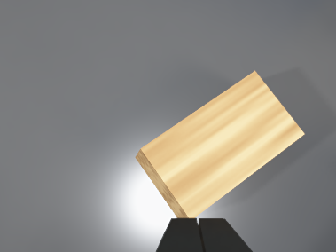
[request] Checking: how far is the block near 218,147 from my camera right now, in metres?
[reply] About 0.174 metres.
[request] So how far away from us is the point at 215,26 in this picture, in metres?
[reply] About 0.207 metres.
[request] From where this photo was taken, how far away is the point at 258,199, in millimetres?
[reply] About 190 millimetres.
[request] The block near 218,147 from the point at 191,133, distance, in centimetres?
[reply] About 1.2 centimetres.
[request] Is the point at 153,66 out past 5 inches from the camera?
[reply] Yes.
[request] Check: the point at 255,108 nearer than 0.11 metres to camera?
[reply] No.
